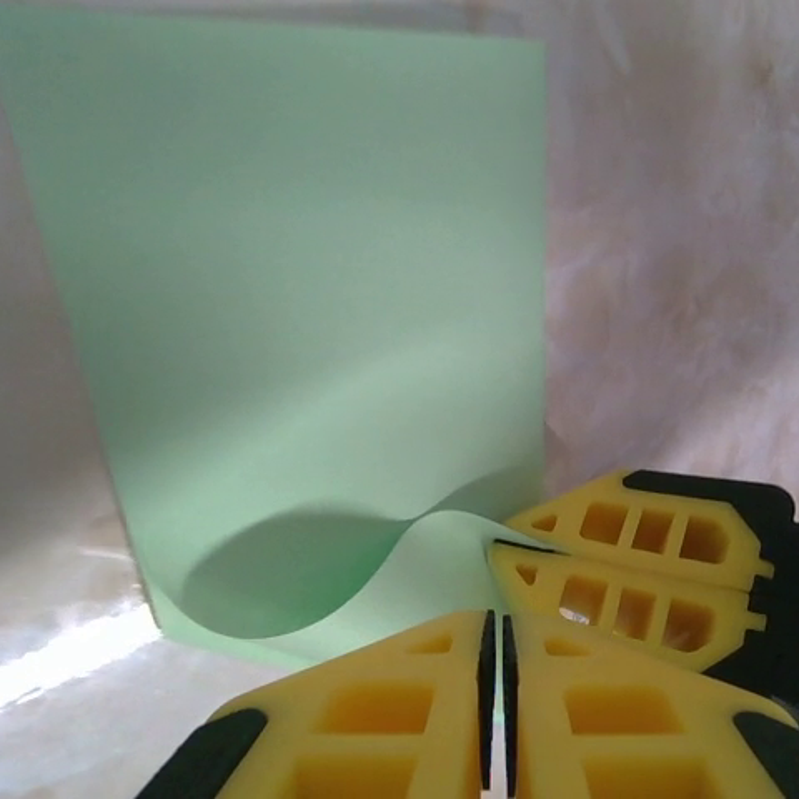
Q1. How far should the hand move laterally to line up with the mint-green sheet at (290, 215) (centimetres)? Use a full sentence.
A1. Compared with the fingertips, the mint-green sheet at (290, 215) sits off to the side by 3.8 cm left.

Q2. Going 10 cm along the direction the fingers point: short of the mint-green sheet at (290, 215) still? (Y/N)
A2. N

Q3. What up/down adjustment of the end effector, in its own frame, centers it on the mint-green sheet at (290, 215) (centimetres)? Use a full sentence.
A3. The up/down move of the end effector in its own frame that lines it up with the mint-green sheet at (290, 215) is 5.1 cm up.

